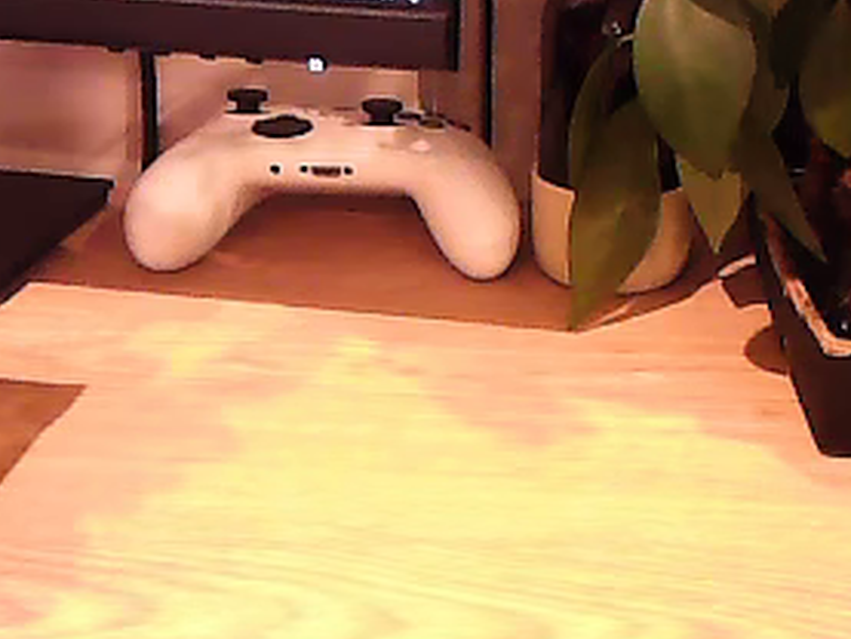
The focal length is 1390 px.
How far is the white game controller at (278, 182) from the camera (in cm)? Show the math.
Real size ≈ 15.2 cm
Edge pixels: (140, 179), (512, 189)
Size in the image = √((512 − 140)² + (189 − 179)²) = 372 px
Depth = focal length × real size / size in the image = 1390 × 15.2 / 372 = 56.8 cm
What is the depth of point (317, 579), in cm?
39.6
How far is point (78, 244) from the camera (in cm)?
59.8
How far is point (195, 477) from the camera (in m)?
0.442
